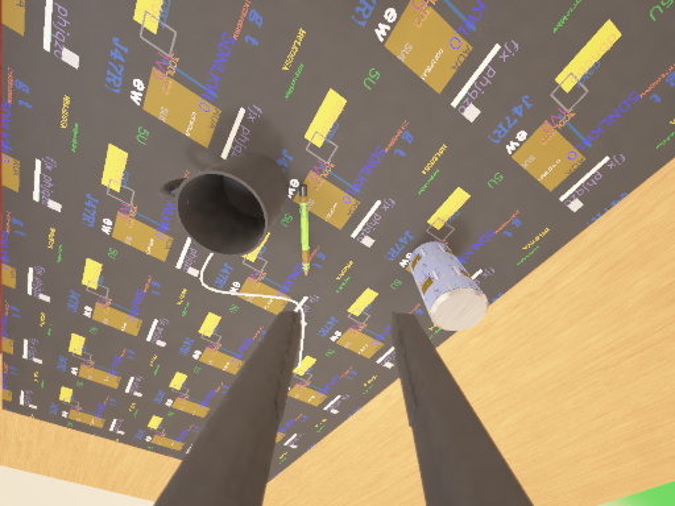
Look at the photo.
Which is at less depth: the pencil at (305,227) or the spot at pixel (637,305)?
The pencil at (305,227)

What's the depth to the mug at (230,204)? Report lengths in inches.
About 14.0 inches

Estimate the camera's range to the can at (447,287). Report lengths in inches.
About 11.5 inches

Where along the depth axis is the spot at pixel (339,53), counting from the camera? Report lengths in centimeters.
About 28.0 centimeters

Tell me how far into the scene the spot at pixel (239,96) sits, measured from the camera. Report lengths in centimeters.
About 30.2 centimeters

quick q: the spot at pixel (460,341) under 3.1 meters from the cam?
Yep

